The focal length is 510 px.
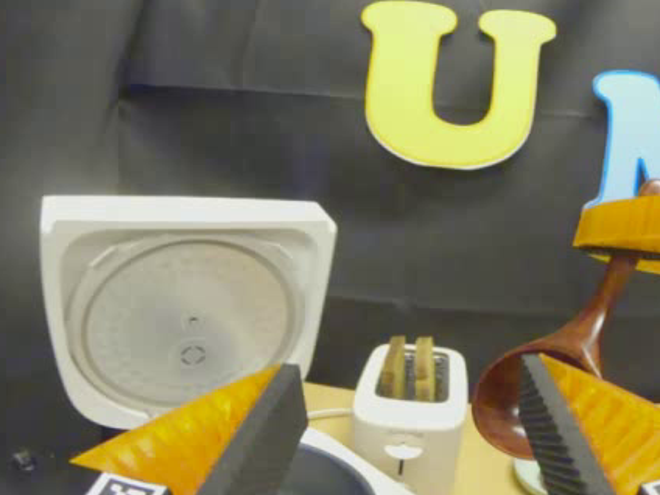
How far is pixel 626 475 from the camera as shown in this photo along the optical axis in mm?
80

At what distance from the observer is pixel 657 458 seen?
3.27 inches

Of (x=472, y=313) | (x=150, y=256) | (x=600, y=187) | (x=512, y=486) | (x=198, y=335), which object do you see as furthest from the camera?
(x=472, y=313)

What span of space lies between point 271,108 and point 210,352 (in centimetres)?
60.9

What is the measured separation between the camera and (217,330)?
44.1 cm

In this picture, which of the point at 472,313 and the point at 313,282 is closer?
the point at 313,282

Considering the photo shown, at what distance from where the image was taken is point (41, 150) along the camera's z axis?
787mm

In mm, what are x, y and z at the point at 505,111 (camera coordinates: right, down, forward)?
(304, -264, 792)

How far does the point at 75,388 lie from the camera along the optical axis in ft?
1.225

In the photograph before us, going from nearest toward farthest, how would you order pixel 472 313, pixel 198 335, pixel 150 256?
1. pixel 150 256
2. pixel 198 335
3. pixel 472 313

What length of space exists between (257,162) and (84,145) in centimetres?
35.4

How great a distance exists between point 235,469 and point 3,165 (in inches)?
33.39

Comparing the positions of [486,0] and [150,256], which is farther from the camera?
[486,0]

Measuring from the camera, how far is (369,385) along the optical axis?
613 millimetres

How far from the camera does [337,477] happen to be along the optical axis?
44.1cm

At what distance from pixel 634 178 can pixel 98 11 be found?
1090 millimetres

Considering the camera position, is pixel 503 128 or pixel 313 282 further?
pixel 503 128

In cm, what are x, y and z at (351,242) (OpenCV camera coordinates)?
(3.8, -1.1, 92.1)

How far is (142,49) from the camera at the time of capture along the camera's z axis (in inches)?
37.12

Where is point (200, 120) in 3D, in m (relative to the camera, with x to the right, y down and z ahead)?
(-0.263, -0.273, 0.931)

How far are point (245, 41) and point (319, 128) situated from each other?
0.261 meters

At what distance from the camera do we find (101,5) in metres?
0.817

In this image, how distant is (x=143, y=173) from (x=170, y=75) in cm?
23.5
